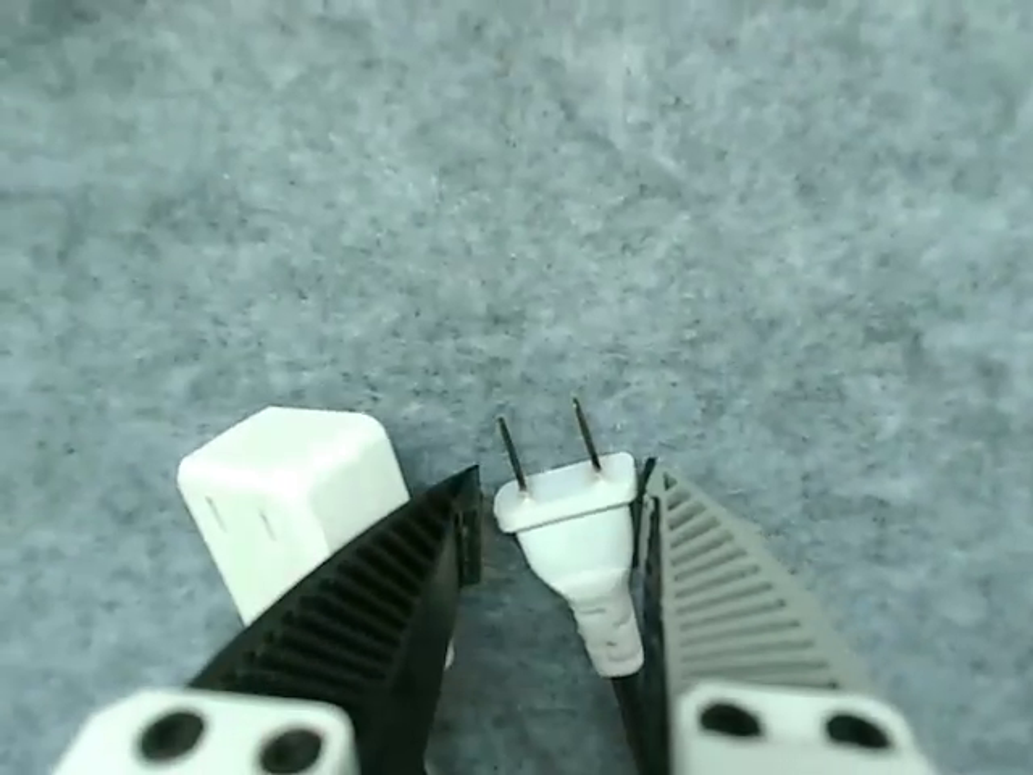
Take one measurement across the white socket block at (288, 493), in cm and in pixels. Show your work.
Physical size: about 3.3 cm
Edges: (207, 546), (385, 431)
Apparent size = sqrt((385 - 207)^2 + (546 - 431)^2) = 212 px
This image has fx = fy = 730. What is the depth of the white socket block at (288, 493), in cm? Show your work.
Distance = focal length * physical size / apparent size = 730 * 3.3 / 212 = 11.4 cm
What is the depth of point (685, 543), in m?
0.10
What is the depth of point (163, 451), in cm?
12.8
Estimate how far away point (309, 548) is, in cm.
10.8
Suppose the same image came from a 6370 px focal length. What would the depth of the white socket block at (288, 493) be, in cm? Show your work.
Distance = focal length * physical size / apparent size = 6370 * 3.3 / 212 = 99.2 cm
